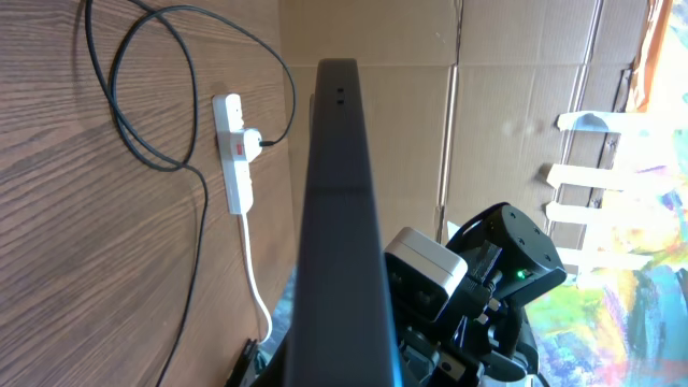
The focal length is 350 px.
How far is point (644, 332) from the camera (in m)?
1.079
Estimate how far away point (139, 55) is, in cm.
38.5
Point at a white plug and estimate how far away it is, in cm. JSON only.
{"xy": [238, 139], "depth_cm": 56.1}
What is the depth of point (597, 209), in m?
0.950
